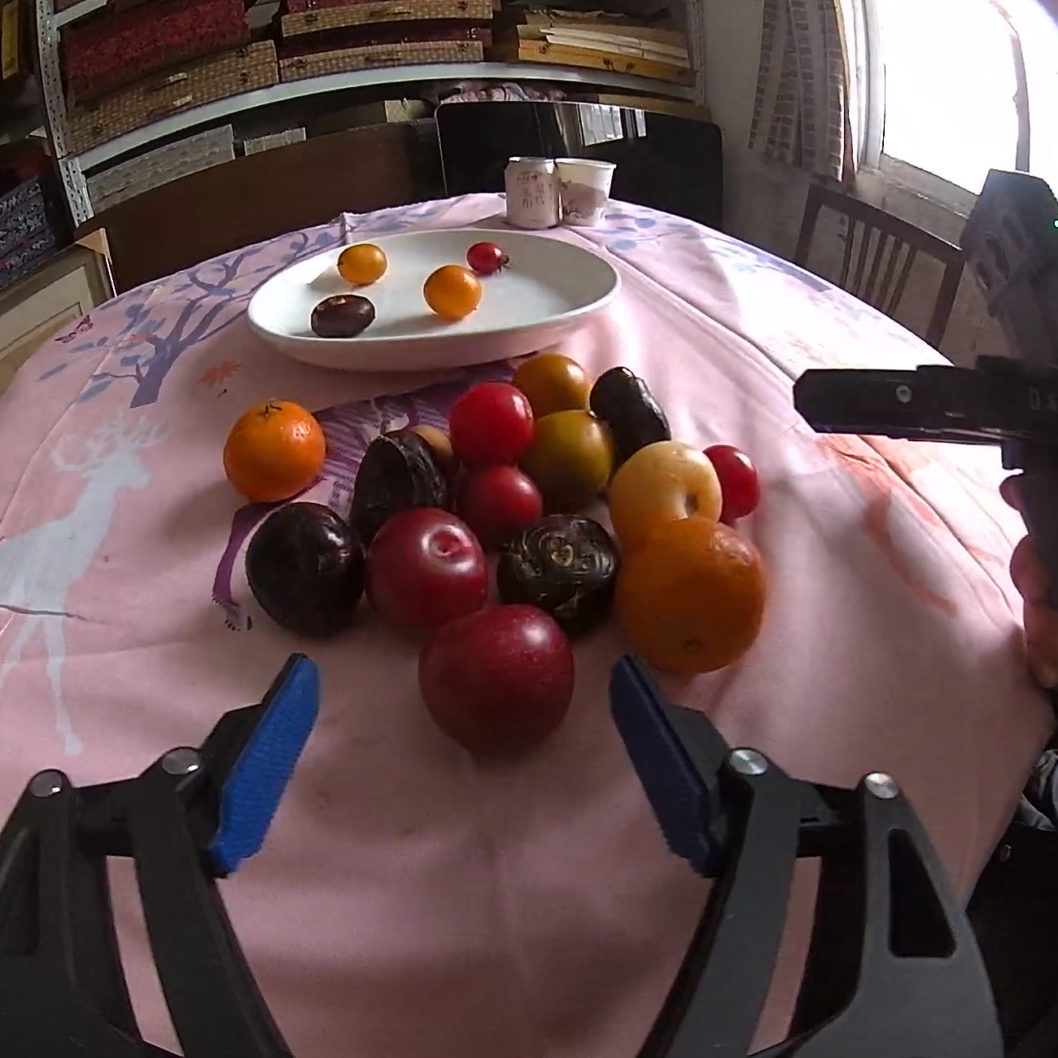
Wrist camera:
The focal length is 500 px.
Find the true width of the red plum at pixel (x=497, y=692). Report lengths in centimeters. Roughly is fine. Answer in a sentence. The span of the red plum at pixel (x=497, y=692) from edge to edge is 4 centimeters.
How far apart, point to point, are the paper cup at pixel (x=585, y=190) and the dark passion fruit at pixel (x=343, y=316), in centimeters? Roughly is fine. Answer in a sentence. The straight-line distance between the paper cup at pixel (x=585, y=190) and the dark passion fruit at pixel (x=343, y=316) is 40 centimeters.
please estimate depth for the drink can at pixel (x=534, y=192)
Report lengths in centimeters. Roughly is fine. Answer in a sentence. The depth of the drink can at pixel (x=534, y=192) is 48 centimeters.
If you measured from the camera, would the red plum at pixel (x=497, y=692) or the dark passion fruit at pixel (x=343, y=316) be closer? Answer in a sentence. Measured from the camera, the closer of the red plum at pixel (x=497, y=692) and the dark passion fruit at pixel (x=343, y=316) is the red plum.
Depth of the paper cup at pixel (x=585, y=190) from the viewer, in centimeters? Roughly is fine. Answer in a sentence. The camera sees the paper cup at pixel (x=585, y=190) at a depth of 48 centimeters.
